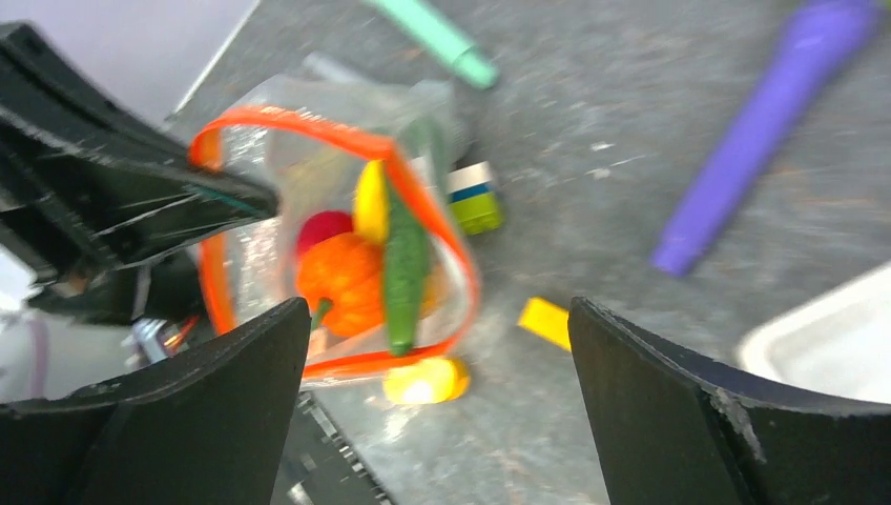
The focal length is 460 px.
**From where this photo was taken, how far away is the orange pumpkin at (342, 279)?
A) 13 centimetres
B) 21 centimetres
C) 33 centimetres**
C)

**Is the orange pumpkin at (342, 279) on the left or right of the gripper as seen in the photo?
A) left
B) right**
A)

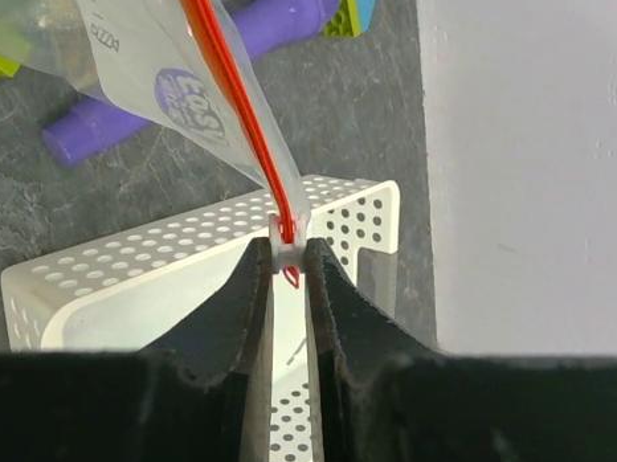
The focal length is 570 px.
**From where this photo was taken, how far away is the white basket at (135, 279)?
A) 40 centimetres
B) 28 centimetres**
B)

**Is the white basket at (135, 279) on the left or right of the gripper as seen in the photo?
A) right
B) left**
B)

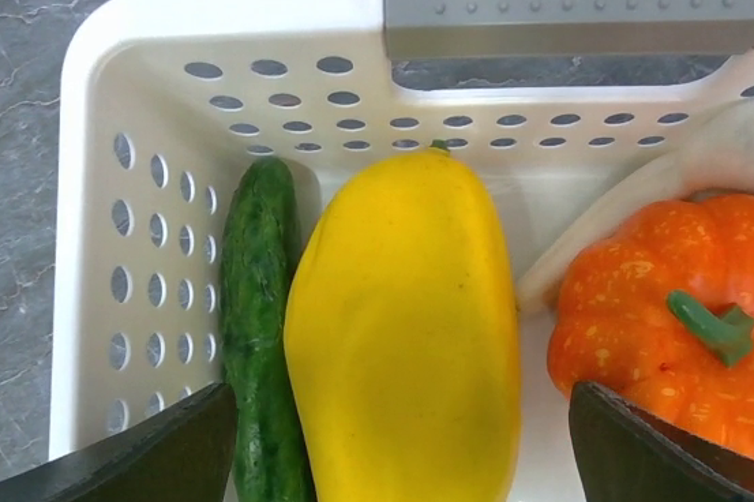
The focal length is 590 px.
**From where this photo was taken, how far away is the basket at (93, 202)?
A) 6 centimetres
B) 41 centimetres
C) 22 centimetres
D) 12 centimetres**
D)

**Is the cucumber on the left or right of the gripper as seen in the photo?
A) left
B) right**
A)

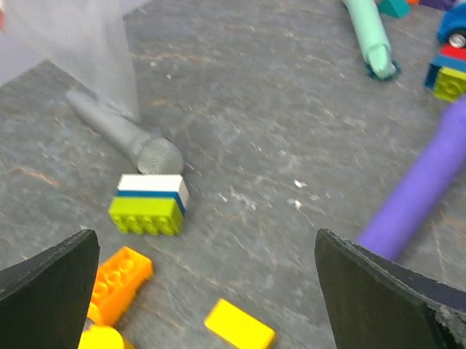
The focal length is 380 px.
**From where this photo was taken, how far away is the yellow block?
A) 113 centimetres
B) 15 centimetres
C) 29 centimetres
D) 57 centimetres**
C)

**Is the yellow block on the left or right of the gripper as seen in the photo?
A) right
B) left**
A)

